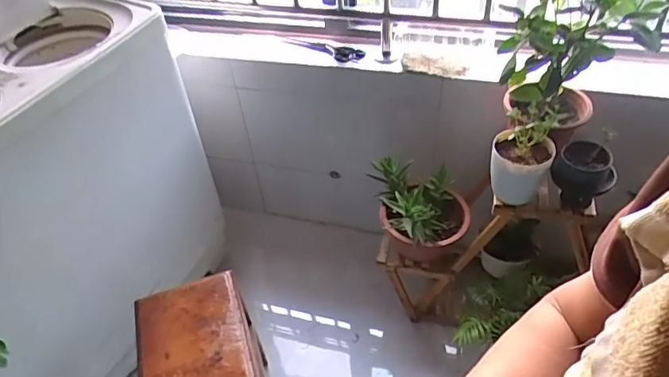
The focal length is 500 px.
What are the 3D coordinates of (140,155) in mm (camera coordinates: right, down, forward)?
(-487, -83, 1246)

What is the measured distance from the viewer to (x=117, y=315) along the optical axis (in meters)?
1.355

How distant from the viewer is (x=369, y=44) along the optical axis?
5.364 feet

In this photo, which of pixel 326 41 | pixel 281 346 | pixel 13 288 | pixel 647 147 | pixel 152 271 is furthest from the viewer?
pixel 281 346

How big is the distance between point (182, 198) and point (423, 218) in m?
0.702

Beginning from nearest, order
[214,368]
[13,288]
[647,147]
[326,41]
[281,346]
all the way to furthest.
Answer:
[214,368] → [13,288] → [647,147] → [326,41] → [281,346]

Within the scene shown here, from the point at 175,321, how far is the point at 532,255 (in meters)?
1.057

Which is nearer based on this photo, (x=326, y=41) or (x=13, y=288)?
(x=13, y=288)

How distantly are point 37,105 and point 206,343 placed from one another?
0.580 meters

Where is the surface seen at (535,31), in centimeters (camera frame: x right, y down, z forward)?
(44.0, -34.4, 108.9)

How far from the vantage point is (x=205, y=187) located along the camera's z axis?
1479 mm

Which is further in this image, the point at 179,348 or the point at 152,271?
the point at 152,271

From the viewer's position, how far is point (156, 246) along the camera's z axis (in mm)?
1470

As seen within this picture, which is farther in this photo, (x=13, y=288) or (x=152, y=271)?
(x=152, y=271)

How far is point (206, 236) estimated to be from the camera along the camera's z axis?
5.211 ft

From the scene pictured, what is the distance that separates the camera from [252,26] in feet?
6.089

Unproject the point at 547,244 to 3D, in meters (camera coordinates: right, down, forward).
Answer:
(0.651, 0.171, 1.517)

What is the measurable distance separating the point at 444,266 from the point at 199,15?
4.409 feet

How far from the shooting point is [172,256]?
1.522m

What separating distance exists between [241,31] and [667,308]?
184.9 cm

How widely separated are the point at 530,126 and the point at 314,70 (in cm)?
64.7

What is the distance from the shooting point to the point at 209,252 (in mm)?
1630

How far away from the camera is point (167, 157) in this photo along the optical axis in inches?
51.64
